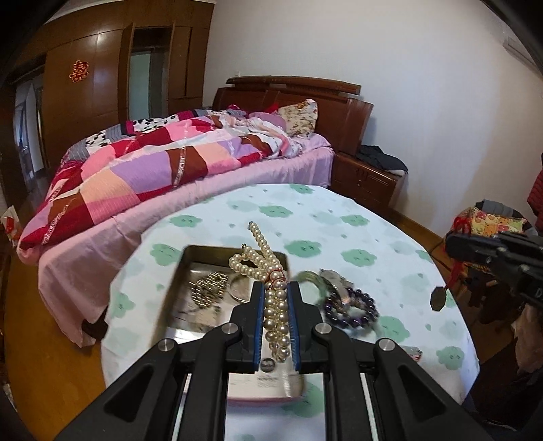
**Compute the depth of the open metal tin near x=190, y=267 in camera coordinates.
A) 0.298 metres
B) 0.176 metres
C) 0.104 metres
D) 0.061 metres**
A)

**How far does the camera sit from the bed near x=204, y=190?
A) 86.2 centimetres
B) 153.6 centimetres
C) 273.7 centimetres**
A)

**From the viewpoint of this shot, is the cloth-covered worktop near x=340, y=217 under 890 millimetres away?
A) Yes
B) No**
A)

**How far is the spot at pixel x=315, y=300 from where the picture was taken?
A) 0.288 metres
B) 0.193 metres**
A)

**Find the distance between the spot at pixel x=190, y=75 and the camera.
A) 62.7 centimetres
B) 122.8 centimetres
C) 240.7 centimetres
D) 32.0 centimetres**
C)

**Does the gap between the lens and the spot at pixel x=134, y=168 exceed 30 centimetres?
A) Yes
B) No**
A)

